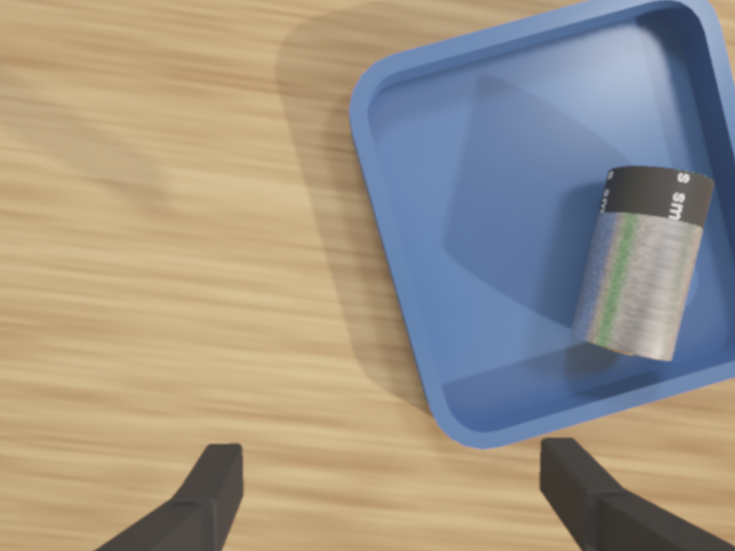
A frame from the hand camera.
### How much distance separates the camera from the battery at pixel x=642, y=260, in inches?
6.4 in

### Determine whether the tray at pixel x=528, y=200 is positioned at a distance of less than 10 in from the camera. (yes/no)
yes

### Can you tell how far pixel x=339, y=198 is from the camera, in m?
0.193 m

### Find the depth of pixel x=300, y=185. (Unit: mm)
192 mm

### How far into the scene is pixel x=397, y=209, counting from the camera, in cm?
19.1 cm

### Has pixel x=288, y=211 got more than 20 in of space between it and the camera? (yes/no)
no

